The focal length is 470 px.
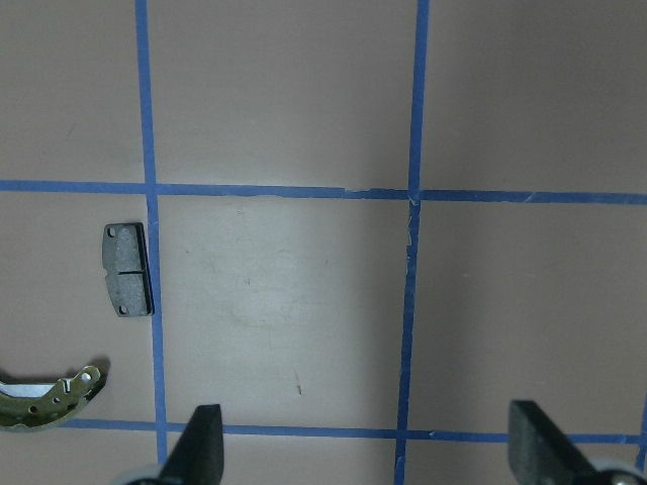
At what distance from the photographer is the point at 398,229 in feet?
1.416

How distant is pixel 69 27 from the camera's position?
40.6 centimetres

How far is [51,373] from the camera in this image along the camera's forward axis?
46.5 cm

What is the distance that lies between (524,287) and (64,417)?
45.2cm

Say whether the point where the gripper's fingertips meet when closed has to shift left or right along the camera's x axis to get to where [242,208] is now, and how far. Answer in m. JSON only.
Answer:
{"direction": "left", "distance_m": 0.090}

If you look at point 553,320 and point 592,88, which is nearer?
point 592,88

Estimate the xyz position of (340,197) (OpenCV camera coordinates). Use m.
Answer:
(0.013, -0.043, 0.427)

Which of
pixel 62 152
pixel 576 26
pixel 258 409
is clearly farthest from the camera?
pixel 258 409

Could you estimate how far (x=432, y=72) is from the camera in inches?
16.00

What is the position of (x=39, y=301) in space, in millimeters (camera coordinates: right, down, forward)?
(-276, 55, 452)

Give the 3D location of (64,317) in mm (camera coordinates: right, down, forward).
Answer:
(-254, 71, 454)

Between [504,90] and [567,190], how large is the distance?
0.106 meters

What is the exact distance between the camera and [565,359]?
451mm

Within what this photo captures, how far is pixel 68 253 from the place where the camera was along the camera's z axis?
17.42 inches

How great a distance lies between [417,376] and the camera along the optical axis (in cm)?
45.7

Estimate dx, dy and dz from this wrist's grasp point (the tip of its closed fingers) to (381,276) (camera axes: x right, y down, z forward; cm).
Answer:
(4.0, -2.7, 28.0)

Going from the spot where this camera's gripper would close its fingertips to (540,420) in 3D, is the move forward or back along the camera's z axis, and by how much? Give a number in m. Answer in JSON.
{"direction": "back", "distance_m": 0.031}

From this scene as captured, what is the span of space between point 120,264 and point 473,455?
1.284ft

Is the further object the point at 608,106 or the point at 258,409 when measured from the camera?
the point at 258,409

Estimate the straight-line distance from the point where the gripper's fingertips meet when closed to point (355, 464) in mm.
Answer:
357

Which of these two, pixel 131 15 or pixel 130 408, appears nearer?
pixel 131 15

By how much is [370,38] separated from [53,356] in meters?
0.425

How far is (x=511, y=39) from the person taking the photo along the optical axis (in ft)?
1.313

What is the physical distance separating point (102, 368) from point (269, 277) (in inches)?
7.55

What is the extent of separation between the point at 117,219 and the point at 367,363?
0.894 ft

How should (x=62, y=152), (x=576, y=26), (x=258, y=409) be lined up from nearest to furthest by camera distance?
1. (x=576, y=26)
2. (x=62, y=152)
3. (x=258, y=409)

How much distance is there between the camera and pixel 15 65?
41.3cm
